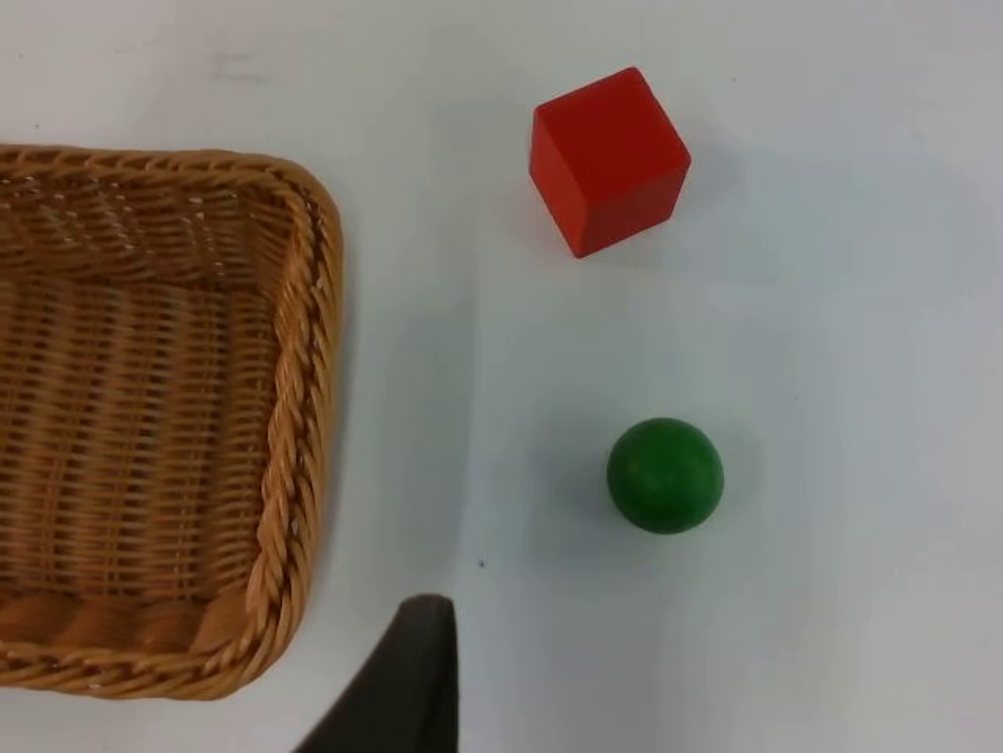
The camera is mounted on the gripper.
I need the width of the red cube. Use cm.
6.4cm
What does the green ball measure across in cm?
4.2cm
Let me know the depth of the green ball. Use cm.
34.8cm
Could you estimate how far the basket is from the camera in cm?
39.9cm
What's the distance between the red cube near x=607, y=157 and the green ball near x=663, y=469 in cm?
12.8cm
